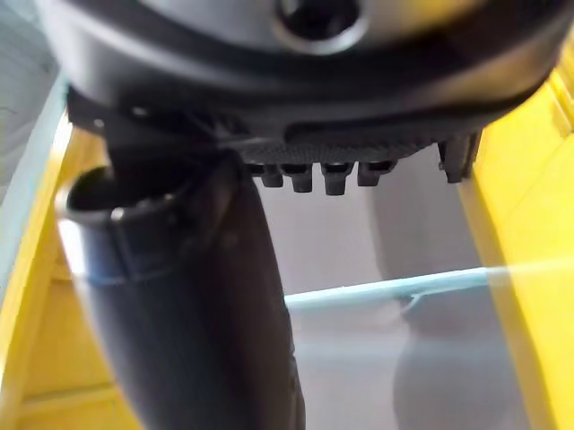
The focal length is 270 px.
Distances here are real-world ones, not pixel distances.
distance between pixel x=234, y=384 and pixel x=221, y=150: 5.3 cm
sensor-to-pixel x=270, y=313 distance: 7.1 cm
pixel x=221, y=150 camera distance: 6.1 cm
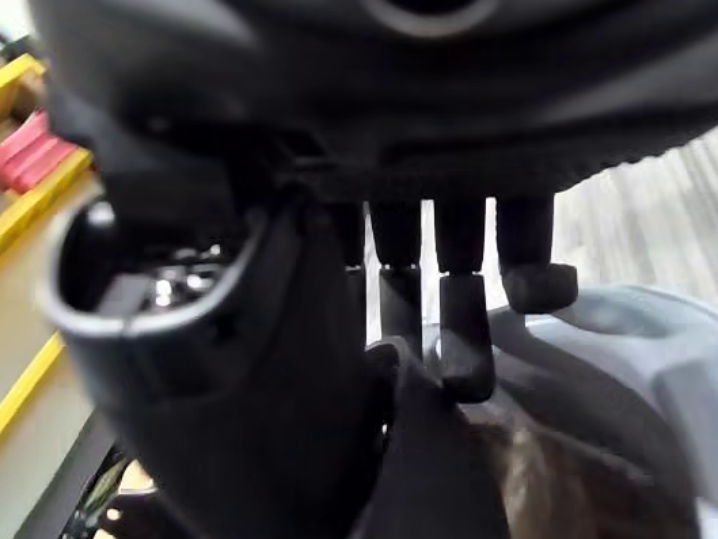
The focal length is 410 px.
distance between pixel x=686, y=401 and pixel x=341, y=170: 13.7 cm
sensor-to-pixel x=425, y=171 distance: 6.8 cm
pixel x=686, y=401 camera distance: 12.3 cm
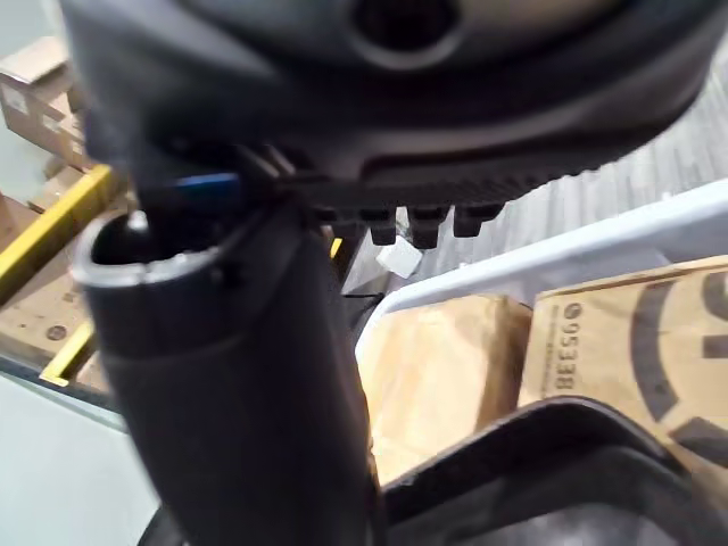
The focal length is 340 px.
distance between pixel x=256, y=528 and pixel x=666, y=440: 11.6 cm
sensor-to-pixel x=501, y=481 distance: 10.9 cm
pixel x=256, y=528 camera distance: 5.3 cm
